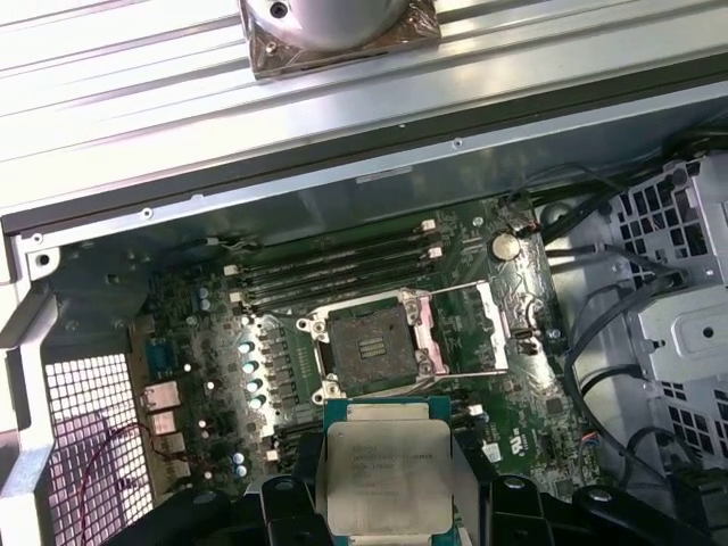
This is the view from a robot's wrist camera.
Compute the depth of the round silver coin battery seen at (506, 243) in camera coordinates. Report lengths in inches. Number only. 13.2
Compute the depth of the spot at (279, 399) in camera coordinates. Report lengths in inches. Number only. 13.1
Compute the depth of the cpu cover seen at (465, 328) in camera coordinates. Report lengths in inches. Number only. 13.2
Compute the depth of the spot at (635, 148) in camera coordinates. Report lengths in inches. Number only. 11.9
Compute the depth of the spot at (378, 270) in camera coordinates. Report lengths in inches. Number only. 13.4
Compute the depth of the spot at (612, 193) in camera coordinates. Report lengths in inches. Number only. 13.4
